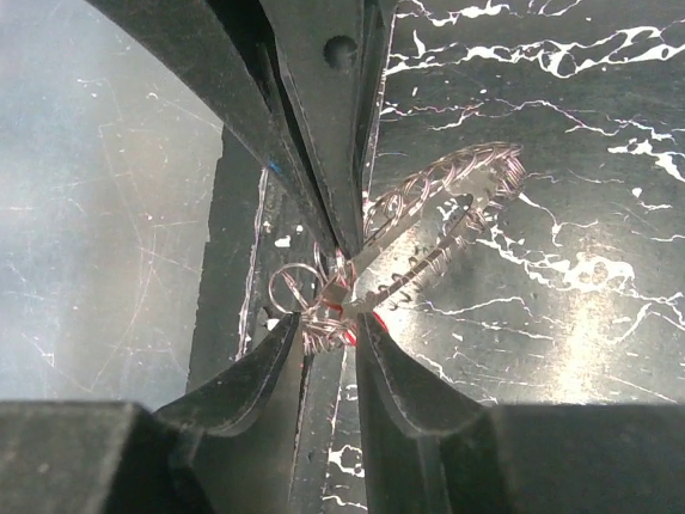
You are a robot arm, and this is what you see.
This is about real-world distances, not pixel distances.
How much is the distance from the point at (271,319) to the point at (203,293)? Answer in a sentence. -> My estimate is 8 centimeters.
Determine whether the point at (662,397) is positioned at a distance of less than 60 centimeters from the camera. Write 1 for yes and 0 for no. -> 1
How far does the camera sit from the point at (187,24)? Tell me briefly. -> 9 centimeters from the camera.
What's the depth to the point at (500,288)? Answer in a sentence. -> Its depth is about 36 centimeters.
How far is the point at (256,154) from me, looking through this camera? Answer in a sentence. -> The depth is 13 centimeters.
